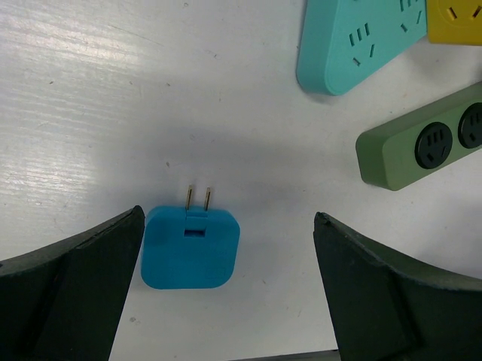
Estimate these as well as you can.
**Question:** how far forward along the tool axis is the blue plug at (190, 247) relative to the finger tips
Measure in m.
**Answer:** 0.011

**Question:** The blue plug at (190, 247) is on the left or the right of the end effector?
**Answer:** left

